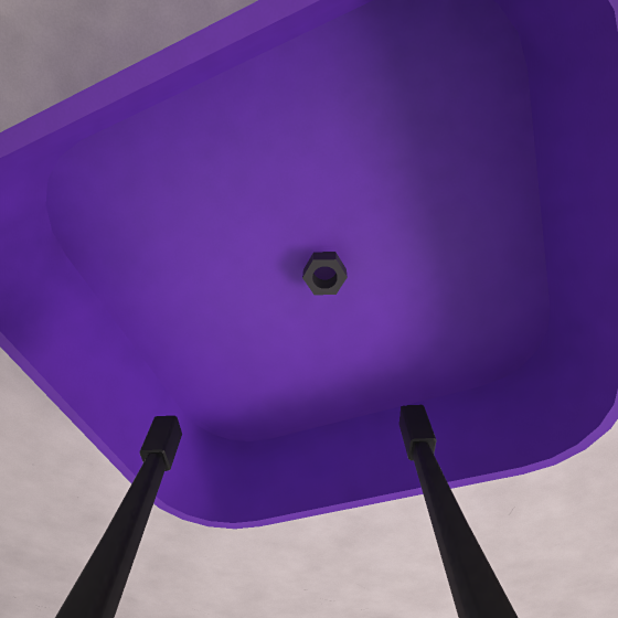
(1) Verify: the surface at (588, 244) has smaller depth from the camera than the bin at (360, 167). Format: JSON
Solution: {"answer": true}
(2) depth of the surface at (444, 606) relative to the nut at (323, 284), how much more
Report lengths in mm. Format: JSON
Solution: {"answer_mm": 187}
(3) Need depth of the surface at (127, 430) from the camera. Report lengths in mm. Format: JSON
Solution: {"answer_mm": 206}
